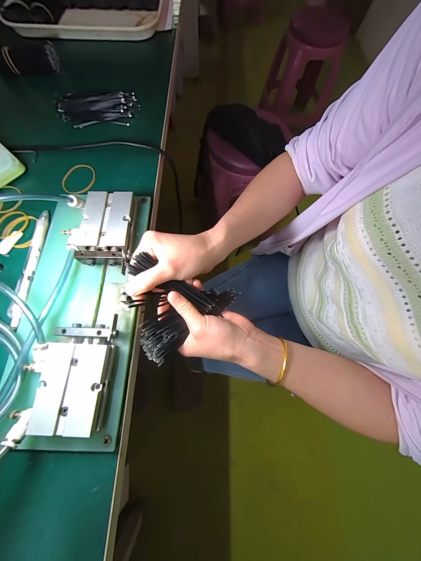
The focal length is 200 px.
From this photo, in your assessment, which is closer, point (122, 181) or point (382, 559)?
point (122, 181)

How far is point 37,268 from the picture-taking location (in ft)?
0.79

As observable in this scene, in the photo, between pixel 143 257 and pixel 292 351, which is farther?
pixel 292 351

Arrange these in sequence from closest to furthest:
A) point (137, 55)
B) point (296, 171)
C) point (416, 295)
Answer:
point (416, 295), point (296, 171), point (137, 55)

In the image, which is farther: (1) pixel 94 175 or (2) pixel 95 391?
(1) pixel 94 175

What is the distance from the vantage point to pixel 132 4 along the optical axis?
41.8 centimetres

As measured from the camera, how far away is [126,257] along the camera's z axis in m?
0.23

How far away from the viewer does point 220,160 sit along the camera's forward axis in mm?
645

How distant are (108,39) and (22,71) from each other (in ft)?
0.56

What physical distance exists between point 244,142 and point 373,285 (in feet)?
1.99

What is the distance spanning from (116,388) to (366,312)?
0.871 feet

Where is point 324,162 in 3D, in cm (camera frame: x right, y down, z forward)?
(13.8, -14.3, 24.9)

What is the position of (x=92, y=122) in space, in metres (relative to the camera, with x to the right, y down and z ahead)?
(-0.186, -0.249, 0.322)

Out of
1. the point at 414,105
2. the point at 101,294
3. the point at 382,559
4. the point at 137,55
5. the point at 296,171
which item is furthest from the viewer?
the point at 382,559

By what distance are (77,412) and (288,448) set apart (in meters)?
0.98

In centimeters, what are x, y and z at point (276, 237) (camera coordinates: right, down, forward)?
(13.1, -8.5, 40.6)

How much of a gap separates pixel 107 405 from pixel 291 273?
15.32 inches

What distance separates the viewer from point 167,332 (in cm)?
22.6

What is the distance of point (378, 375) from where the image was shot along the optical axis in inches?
9.18

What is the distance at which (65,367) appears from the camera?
0.619ft

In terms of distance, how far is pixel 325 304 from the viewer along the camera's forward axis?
0.989 feet

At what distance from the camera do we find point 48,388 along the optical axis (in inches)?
7.22

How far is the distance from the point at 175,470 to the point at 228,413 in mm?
277
